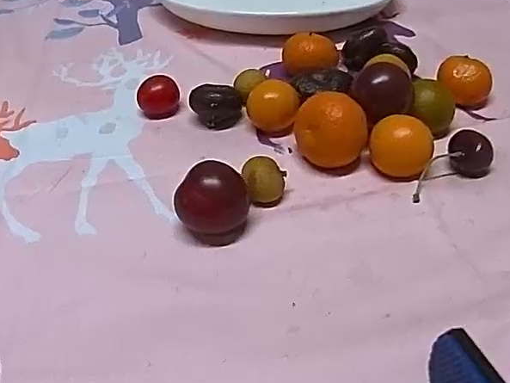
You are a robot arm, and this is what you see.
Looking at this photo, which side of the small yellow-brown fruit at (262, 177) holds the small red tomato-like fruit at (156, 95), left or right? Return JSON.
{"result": "left"}
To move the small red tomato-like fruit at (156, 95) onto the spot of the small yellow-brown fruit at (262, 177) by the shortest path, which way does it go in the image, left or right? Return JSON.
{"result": "right"}
